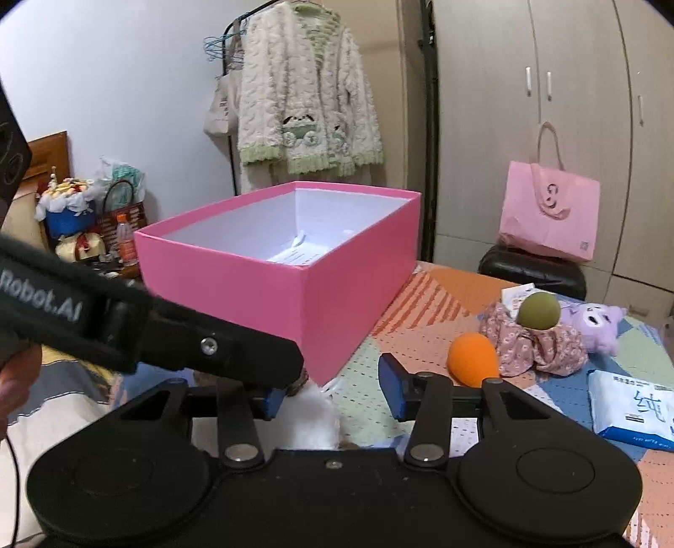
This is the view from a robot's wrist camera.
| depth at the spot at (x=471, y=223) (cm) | 100.5 |
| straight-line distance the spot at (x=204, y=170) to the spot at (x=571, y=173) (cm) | 151.2 |
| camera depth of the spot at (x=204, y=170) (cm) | 132.7 |
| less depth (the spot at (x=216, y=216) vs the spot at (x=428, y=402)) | spot at (x=428, y=402) |
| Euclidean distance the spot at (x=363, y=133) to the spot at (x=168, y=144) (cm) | 84.9 |
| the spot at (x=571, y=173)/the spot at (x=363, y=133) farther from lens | spot at (x=363, y=133) |
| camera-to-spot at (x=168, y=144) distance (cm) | 114.4 |
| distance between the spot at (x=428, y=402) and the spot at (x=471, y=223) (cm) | 106.3 |
